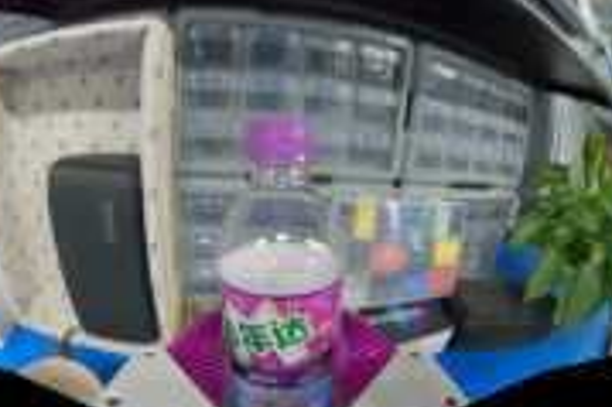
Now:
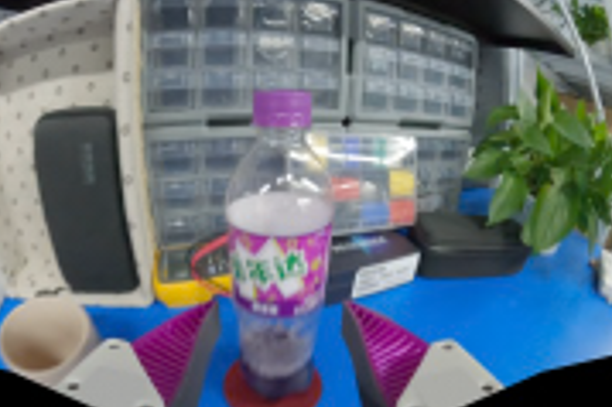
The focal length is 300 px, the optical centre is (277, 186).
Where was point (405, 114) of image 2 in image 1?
[457, 175]
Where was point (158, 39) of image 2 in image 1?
[195, 77]
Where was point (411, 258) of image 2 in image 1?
[445, 333]
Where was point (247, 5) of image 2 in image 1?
[300, 44]
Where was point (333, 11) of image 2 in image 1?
[395, 59]
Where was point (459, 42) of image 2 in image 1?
[517, 96]
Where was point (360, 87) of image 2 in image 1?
[416, 146]
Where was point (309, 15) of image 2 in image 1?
[369, 61]
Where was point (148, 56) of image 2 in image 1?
[182, 96]
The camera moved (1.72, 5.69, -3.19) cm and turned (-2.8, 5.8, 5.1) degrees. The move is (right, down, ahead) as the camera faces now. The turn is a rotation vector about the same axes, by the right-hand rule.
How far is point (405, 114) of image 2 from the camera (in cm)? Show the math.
Match in image 1: (457, 175)
Lens distortion: too large to triangulate
Depth ~ 43.1 cm
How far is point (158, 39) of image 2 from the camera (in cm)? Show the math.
Match in image 1: (195, 77)
Lens distortion: too large to triangulate
Depth ~ 30.8 cm
